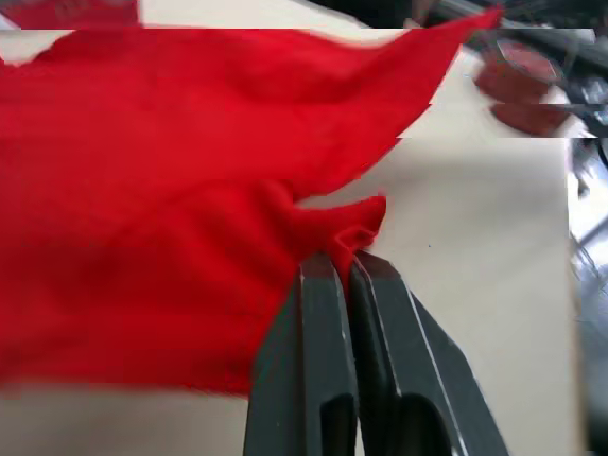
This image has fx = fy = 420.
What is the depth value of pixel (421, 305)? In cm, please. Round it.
About 7 centimetres
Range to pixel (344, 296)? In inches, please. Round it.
About 3 inches
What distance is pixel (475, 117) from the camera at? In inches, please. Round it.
About 20 inches
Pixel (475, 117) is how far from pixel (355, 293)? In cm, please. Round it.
About 49 centimetres
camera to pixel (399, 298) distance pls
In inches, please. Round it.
About 3 inches
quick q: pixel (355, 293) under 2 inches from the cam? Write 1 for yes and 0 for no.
0
